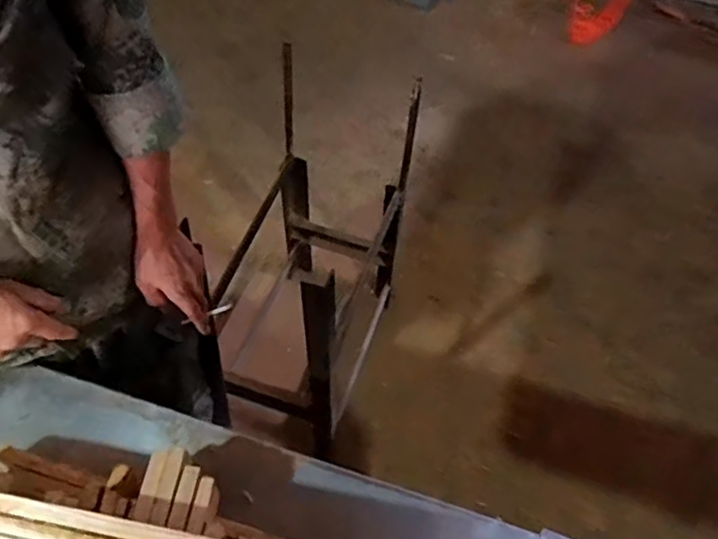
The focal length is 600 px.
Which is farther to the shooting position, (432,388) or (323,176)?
(323,176)

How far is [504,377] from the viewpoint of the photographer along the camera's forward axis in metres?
1.510

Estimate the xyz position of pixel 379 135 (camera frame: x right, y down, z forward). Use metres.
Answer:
(0.068, -0.437, 1.975)

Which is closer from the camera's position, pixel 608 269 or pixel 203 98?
pixel 608 269

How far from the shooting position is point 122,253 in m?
0.754

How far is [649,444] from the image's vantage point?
1.485 metres

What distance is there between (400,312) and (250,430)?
0.488m

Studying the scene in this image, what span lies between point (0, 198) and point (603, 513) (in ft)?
4.323

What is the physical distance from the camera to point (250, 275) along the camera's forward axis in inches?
68.20

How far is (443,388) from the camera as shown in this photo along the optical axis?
150.1 centimetres

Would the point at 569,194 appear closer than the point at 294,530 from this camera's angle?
No

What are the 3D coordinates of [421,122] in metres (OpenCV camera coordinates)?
(0.207, -0.490, 2.011)

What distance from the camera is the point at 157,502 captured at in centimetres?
62.8

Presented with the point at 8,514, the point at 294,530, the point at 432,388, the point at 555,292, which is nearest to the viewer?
the point at 8,514

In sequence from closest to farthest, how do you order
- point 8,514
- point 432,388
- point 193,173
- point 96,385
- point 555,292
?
point 8,514 < point 96,385 < point 432,388 < point 555,292 < point 193,173

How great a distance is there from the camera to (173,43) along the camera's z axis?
6.274ft

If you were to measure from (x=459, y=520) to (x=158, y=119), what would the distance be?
57.8cm

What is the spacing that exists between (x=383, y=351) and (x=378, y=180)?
2.220 ft

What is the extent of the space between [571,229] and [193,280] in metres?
1.304

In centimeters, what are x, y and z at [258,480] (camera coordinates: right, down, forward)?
(-12.1, 25.3, 72.4)

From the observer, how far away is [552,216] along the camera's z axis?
1.809 m

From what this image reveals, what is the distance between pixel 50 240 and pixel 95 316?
0.143 metres

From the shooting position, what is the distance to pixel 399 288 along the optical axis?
164.5 cm
